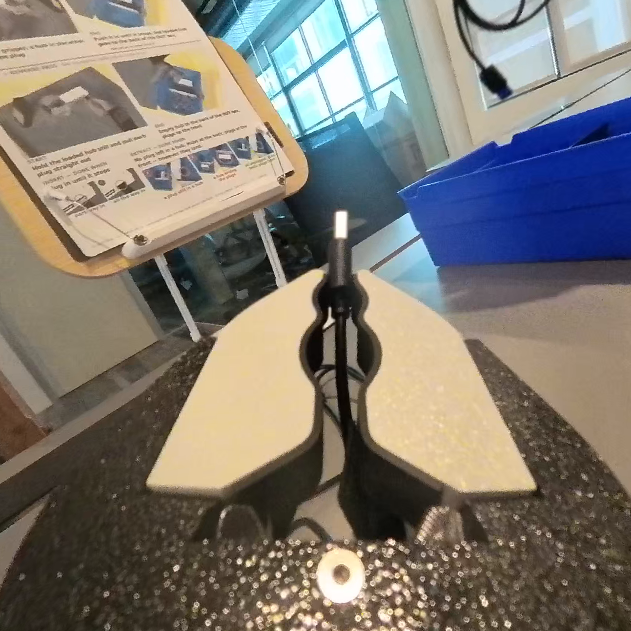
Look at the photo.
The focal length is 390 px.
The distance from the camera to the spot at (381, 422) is 7.5cm.
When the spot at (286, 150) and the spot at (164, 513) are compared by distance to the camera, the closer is the spot at (164, 513).
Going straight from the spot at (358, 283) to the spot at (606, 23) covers 440.6cm.
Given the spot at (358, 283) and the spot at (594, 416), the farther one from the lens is the spot at (594, 416).
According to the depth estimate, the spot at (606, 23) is 298.2cm from the camera.
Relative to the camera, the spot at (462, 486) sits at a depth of 6.4cm.
